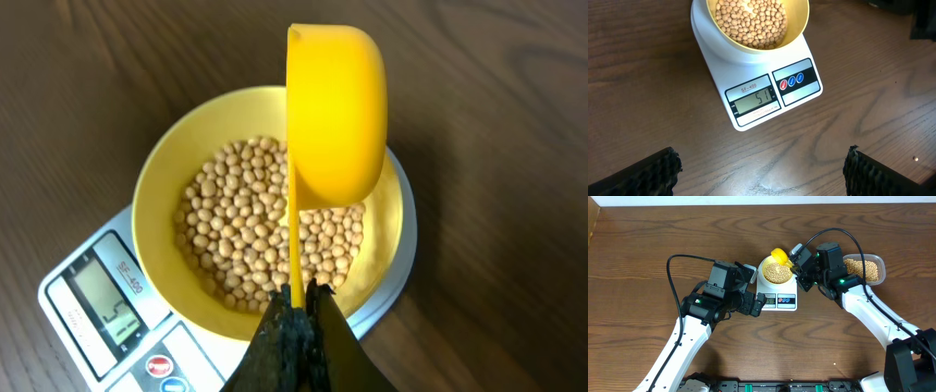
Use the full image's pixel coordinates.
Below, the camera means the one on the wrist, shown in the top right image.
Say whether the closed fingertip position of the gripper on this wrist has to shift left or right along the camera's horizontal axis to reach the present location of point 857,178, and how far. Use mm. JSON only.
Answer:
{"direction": "right", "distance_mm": 48}

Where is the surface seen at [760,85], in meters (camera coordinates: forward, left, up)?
(0.251, 0.004, 0.018)

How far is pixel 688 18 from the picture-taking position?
0.258 meters

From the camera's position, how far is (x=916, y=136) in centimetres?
33.3

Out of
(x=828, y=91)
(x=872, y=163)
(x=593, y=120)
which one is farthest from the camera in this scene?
(x=828, y=91)

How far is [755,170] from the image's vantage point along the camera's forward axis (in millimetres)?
257

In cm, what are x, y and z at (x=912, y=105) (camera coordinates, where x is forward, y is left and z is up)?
(33.9, -28.8, -1.4)

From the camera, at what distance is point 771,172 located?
0.860ft

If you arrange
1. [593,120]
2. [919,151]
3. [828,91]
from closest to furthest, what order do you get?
[593,120]
[828,91]
[919,151]

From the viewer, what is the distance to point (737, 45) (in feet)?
0.623

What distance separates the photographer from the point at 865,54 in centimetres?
32.5

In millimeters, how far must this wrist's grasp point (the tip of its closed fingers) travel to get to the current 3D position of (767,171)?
182

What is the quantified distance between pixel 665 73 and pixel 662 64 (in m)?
0.014

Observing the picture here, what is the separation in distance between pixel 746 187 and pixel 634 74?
0.717 ft

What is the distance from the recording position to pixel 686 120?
243 millimetres

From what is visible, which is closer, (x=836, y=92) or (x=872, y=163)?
(x=872, y=163)

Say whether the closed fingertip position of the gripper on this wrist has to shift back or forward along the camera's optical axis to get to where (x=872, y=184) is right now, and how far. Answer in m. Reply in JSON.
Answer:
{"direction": "back", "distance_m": 0.018}

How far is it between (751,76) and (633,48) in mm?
163

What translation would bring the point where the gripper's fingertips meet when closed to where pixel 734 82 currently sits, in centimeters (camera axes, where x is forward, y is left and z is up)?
(14.6, 3.9, 5.4)

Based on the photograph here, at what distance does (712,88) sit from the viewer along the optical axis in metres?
0.256

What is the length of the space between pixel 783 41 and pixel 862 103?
18.9cm

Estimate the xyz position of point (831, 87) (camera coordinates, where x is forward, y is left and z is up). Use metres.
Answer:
(0.301, -0.115, 0.018)

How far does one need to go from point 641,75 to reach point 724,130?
13.3cm

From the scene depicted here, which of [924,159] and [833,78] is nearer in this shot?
[833,78]

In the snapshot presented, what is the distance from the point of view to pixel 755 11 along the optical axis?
0.764 ft

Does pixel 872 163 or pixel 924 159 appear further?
pixel 924 159

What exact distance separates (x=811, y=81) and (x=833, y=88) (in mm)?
54
